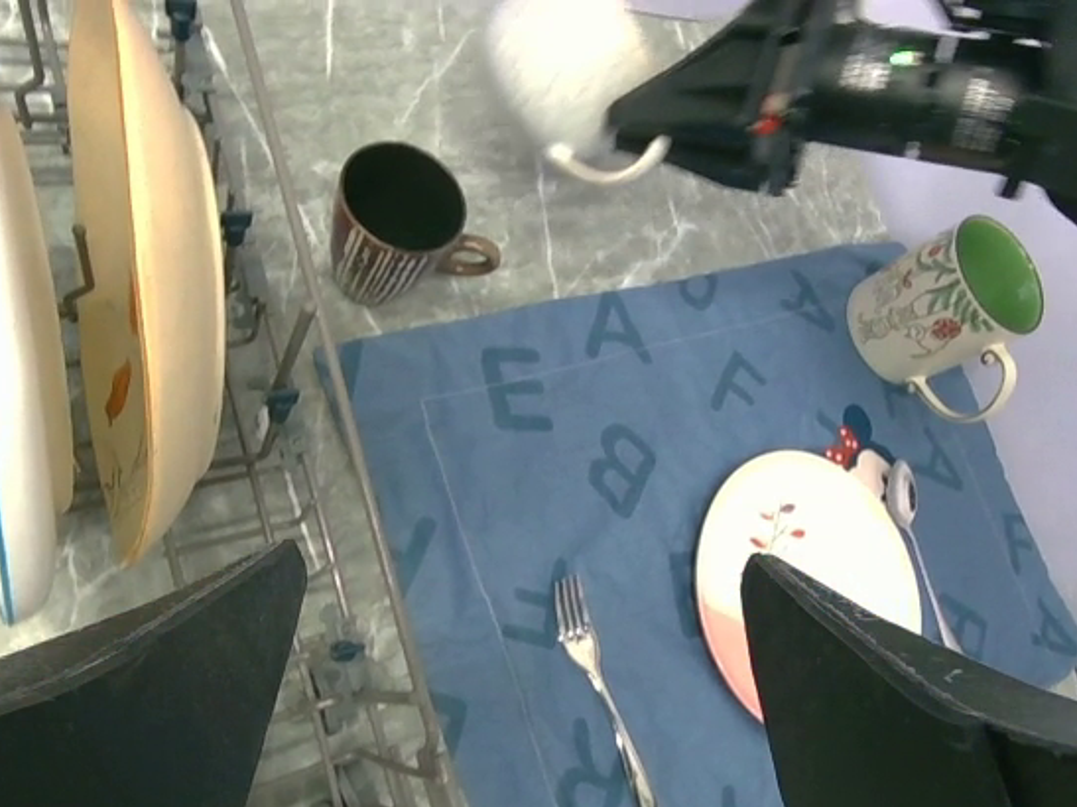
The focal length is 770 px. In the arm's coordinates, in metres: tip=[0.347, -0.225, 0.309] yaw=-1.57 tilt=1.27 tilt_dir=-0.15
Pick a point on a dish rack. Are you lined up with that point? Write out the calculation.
Dish rack: pixel (353, 772)
Spot straight below the gripper: (285, 684)
Error right in the image ≈ 0.040 m
Error up in the image ≈ -0.042 m
Image right, in the arm's axes = (cos(yaw), sin(yaw)) = (cos(-1.57), sin(-1.57)) = (0.001, -1.000)
Image up, in the arm's axes = (-sin(yaw), cos(yaw)) = (1.000, 0.001)
Move = error right · image right + error up · image up = 0.040 · (0.001, -1.000) + (-0.042) · (1.000, 0.001) = (-0.042, -0.040) m
Target = tip + move = (0.347, -0.225) + (-0.042, -0.040) = (0.305, -0.265) m
Distance to move = √((-0.042)² + (-0.040)²) = 0.058 m
Lined up (within 0.02 m)? 0.058 ≥ 0.02, so no
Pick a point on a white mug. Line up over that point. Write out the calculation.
White mug: pixel (564, 58)
Spot straight below the gripper: (285, 684)
Error right in the image ≈ 0.075 m
Error up in the image ≈ 0.310 m
Image right, in the arm's axes = (cos(yaw), sin(yaw)) = (cos(-1.57), sin(-1.57)) = (0.001, -1.000)
Image up, in the arm's axes = (-sin(yaw), cos(yaw)) = (1.000, 0.001)
Move = error right · image right + error up · image up = 0.075 · (0.001, -1.000) + 0.310 · (1.000, 0.001) = (0.310, -0.075) m
Target = tip + move = (0.347, -0.225) + (0.310, -0.075) = (0.657, -0.300) m
Distance to move = √(0.310² + (-0.075)²) = 0.319 m
Lined up before the move (within 0.02 m)? 0.319 ≥ 0.02, so no
